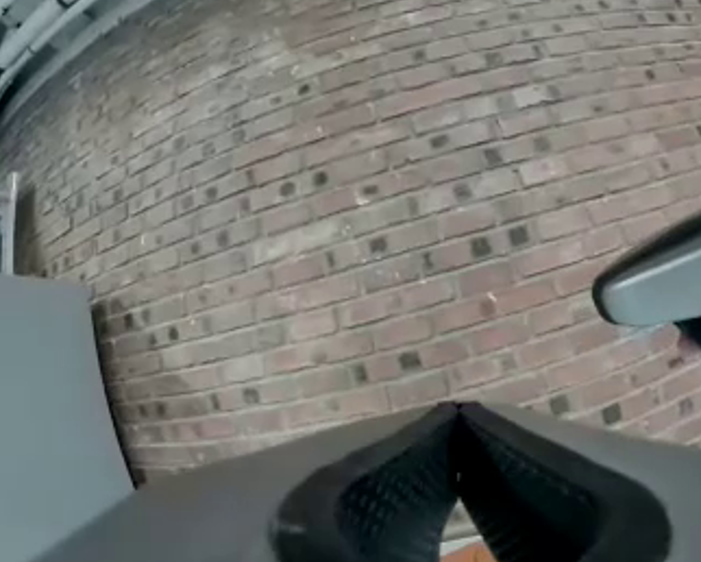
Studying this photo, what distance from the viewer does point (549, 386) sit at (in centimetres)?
55.6

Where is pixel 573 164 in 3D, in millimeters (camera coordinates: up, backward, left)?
(241, -544, -452)

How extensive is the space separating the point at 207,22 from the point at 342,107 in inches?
24.49

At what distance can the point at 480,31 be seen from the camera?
611mm

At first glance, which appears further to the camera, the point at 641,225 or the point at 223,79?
the point at 223,79

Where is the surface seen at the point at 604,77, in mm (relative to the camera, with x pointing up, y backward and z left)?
(474, -516, -558)

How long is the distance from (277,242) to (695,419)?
1.017m

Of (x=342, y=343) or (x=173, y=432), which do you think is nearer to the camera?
(x=342, y=343)

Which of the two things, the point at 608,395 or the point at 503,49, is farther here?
the point at 503,49

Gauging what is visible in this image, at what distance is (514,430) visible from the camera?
3.38 inches

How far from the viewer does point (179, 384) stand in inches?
32.13

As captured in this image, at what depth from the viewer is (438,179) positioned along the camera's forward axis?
0.633 meters

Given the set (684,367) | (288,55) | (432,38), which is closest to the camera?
(684,367)

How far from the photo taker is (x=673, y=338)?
469 mm

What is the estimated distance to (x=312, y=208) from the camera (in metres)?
0.716

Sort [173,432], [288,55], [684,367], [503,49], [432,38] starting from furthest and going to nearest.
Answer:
[173,432], [288,55], [432,38], [503,49], [684,367]

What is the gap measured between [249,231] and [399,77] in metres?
0.491

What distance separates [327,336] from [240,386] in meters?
0.247

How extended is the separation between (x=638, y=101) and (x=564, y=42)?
0.766 ft

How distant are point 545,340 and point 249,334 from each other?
626mm

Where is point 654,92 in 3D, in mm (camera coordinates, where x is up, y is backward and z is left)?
(444, -474, -686)

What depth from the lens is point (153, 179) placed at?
2.855 ft

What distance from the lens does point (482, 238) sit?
0.603m
